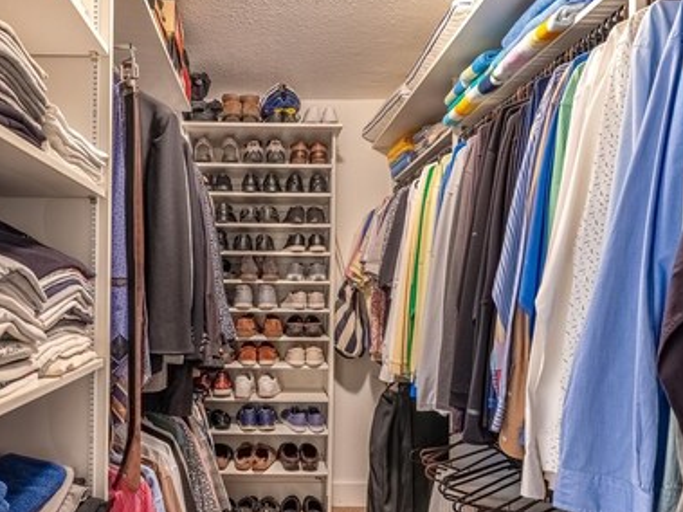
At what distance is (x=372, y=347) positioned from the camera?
7.35 ft

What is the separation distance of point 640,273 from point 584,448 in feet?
0.75

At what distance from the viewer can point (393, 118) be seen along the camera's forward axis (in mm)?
2345

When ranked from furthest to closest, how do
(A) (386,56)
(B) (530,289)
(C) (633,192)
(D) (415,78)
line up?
1. (A) (386,56)
2. (D) (415,78)
3. (B) (530,289)
4. (C) (633,192)

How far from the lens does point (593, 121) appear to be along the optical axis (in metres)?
0.86

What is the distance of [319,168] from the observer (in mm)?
2663

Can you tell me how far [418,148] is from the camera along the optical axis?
7.46ft

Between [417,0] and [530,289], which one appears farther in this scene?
[417,0]

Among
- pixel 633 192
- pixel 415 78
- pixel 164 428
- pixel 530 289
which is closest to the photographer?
pixel 633 192

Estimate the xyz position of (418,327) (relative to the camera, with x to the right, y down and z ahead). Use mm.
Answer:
(206, 203, 1479)

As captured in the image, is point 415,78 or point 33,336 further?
point 415,78

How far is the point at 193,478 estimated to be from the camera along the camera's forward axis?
5.13 ft

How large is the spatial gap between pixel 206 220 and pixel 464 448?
1039 millimetres

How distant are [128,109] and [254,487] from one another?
2125 millimetres

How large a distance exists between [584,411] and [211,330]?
1.09 metres

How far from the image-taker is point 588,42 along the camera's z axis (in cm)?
113

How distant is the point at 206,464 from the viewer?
1679 millimetres

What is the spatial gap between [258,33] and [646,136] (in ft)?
6.00

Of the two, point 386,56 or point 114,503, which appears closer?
point 114,503

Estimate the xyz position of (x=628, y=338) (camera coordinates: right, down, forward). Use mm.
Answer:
(344, 104, 685)

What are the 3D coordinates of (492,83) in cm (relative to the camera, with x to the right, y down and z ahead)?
(37, -43, 142)

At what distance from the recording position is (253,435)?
8.32ft

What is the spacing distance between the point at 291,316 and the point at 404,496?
1046mm
